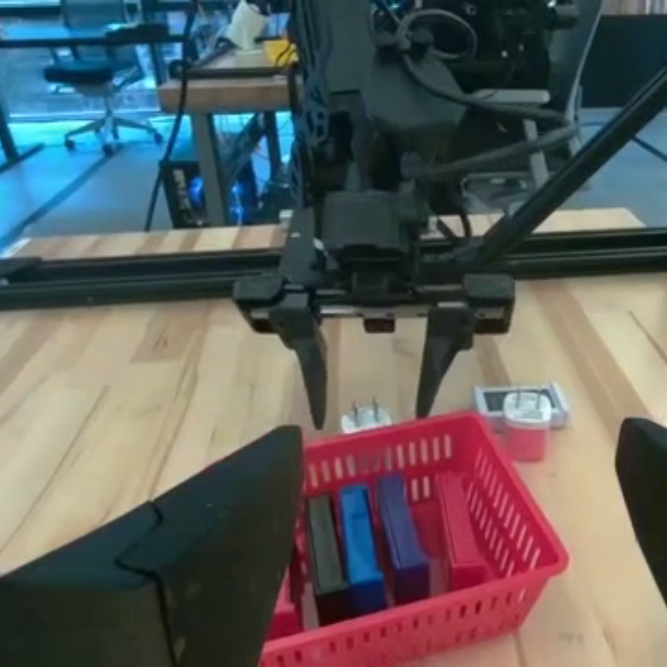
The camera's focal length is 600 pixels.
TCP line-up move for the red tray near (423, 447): left 5 millimetres and down 119 millimetres
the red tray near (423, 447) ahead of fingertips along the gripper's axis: 203 millimetres
